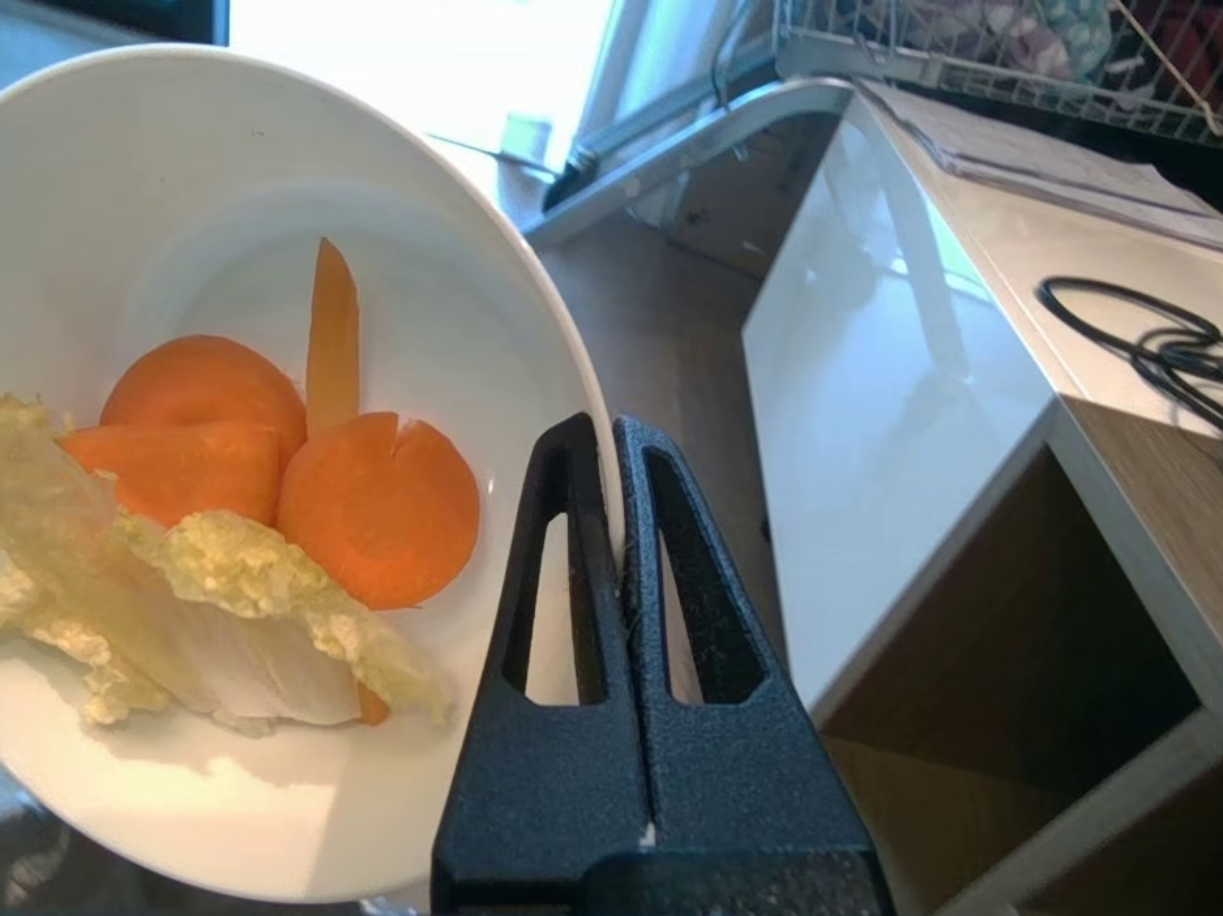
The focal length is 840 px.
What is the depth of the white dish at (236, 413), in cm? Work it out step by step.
True size ≈ 12.3 cm
Endpoints: (19, 778), (404, 132)
Size in pixels = √((404 - 19)² + (778 - 132)²) = 752 px
Depth = focal length · true size / size in pixels = 840 · 12.3 / 752 = 13.7 cm
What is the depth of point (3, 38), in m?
1.545
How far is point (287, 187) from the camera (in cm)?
14.5
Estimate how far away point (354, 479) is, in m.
0.152
